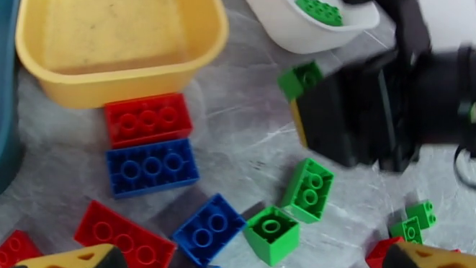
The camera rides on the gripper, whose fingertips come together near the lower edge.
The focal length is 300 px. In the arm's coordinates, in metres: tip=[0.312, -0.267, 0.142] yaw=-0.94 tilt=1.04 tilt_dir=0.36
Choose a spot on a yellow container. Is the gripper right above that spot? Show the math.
Yellow container: pixel (122, 19)
Going straight down, the gripper lands at: (181, 262)
Gap right in the picture ~ -0.085 m
Gap up in the picture ~ 0.204 m
Picture right, in the arm's axes = (cos(yaw), sin(yaw)) = (cos(-0.94), sin(-0.94)) = (0.590, -0.808)
Picture up, in the arm's axes = (-sin(yaw), cos(yaw)) = (0.808, 0.590)
Move = gap right * picture right + gap up * picture up = -0.085 * (0.590, -0.808) + 0.204 * (0.808, 0.590) = (0.115, 0.189) m
New position = tip + move = (0.312, -0.267) + (0.115, 0.189) = (0.427, -0.078) m
Length of the move = sqrt(0.115**2 + 0.189**2) = 0.221 m
Lined up (within 0.02 m)? 0.221 >= 0.02, so no
